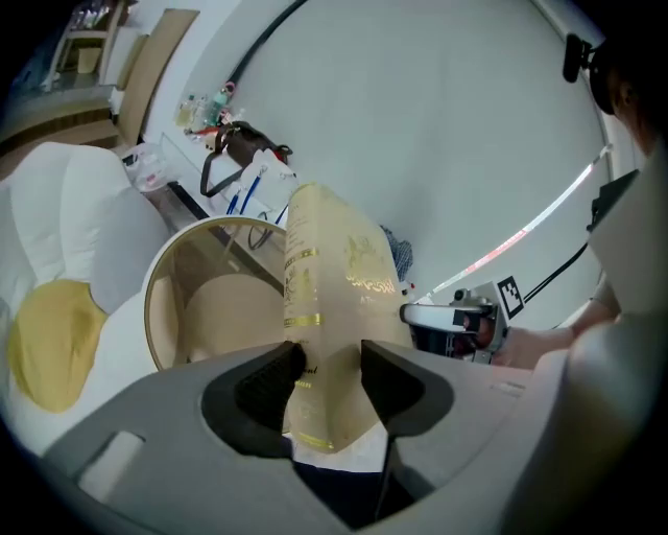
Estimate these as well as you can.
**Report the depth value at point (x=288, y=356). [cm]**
8 cm

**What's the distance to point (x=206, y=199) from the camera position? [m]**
0.67 m

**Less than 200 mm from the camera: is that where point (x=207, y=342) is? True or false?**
False

